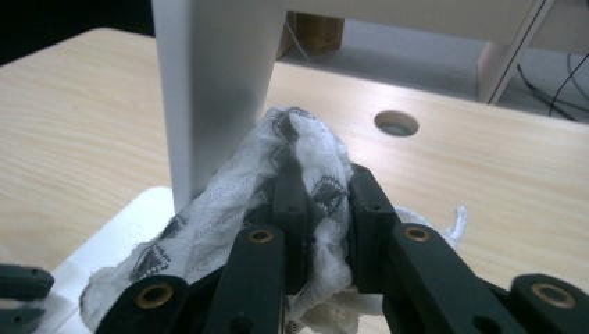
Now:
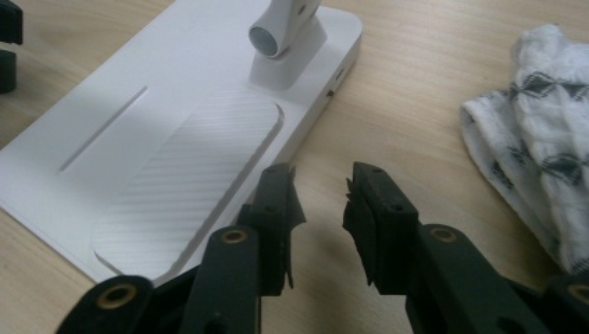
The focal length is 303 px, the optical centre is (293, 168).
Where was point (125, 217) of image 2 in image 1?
out of view
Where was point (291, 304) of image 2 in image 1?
out of view
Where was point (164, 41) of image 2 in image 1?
[110, 249]
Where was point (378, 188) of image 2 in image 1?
on the gripper
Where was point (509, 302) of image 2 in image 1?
on the gripper
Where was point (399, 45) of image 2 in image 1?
hidden
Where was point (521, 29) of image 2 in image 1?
hidden
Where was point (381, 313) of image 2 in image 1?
out of view
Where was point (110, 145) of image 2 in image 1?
out of view
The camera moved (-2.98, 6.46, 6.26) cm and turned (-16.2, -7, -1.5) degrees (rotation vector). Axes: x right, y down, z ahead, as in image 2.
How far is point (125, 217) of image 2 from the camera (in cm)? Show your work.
Same point in image 1: out of view, so can't triangulate
Depth by eye ≈ 11.3 cm
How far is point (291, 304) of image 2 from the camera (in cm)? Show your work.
Same point in image 1: out of view, so can't triangulate
Depth by eye ≈ 11.3 cm
